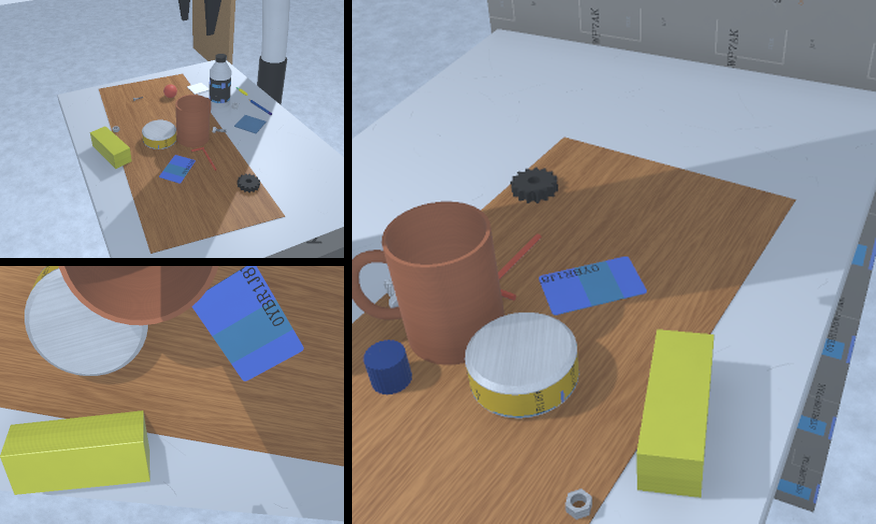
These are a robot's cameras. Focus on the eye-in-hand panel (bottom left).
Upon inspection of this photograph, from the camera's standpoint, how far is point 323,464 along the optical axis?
477mm

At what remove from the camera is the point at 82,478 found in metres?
0.416

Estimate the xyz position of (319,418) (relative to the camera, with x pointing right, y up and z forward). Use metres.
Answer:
(0.126, -0.021, 0.445)

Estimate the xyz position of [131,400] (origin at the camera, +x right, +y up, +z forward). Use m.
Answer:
(-0.034, -0.005, 0.425)

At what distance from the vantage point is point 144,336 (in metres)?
0.354

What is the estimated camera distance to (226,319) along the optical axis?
0.386 meters

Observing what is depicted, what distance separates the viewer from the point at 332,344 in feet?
1.325

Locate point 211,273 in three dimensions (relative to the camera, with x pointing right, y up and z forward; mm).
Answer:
(20, 62, 258)

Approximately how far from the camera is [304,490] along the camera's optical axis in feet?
1.626

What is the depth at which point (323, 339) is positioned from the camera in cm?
40.1

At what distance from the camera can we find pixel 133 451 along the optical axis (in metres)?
0.402

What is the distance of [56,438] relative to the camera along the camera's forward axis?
411mm
